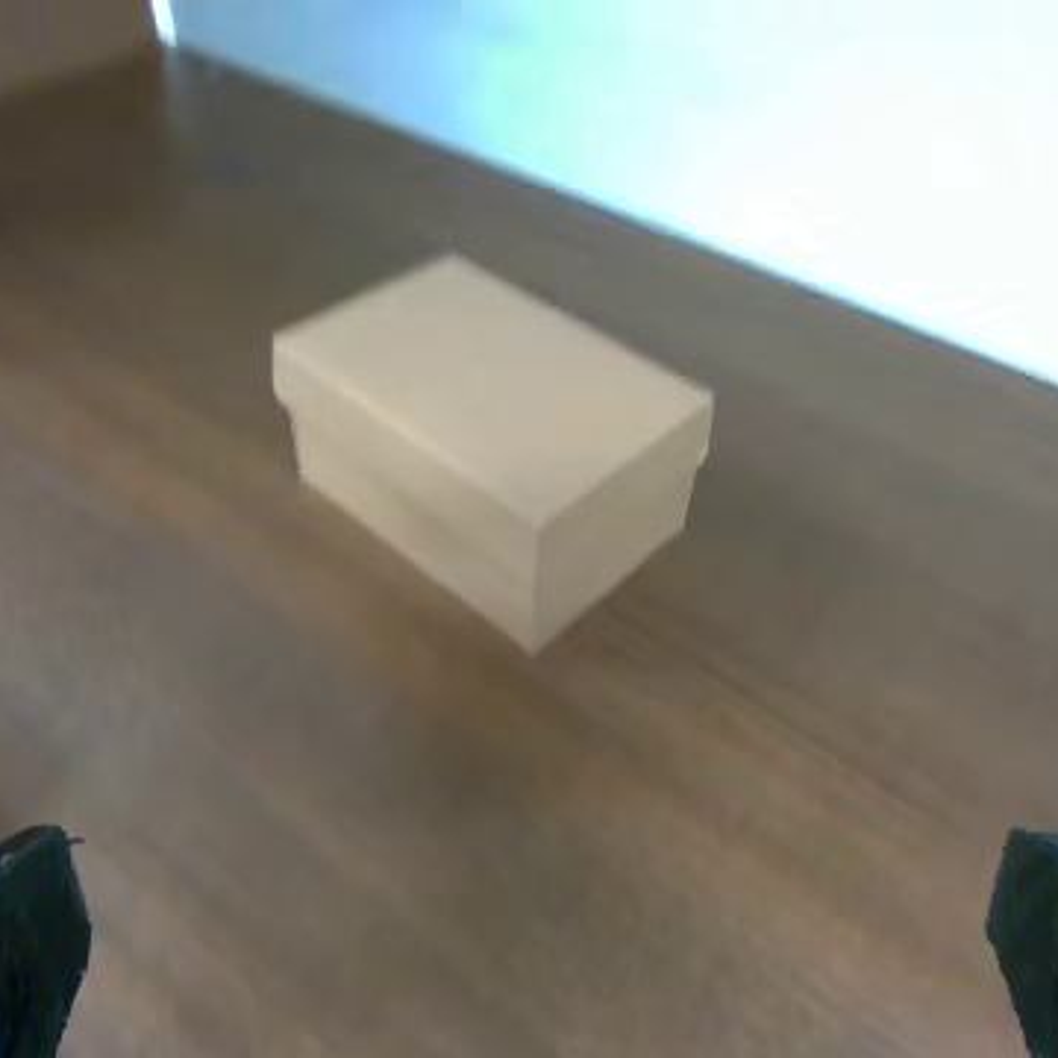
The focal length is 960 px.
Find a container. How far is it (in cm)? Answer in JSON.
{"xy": [501, 442], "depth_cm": 46.3}
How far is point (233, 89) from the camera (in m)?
1.01
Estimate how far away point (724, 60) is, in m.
0.72
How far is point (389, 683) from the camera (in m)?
0.48
